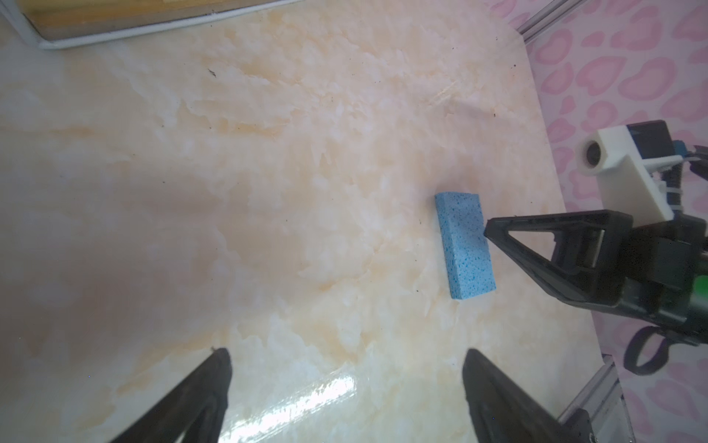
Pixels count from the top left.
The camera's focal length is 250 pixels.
* **nearer of the spot at 543,340 and the spot at 178,272:** The spot at 178,272
* **far object the spot at 225,281 vs the spot at 627,419:** The spot at 627,419
* **Euclidean distance the spot at 438,365 to the spot at 634,421:** 59.6 centimetres
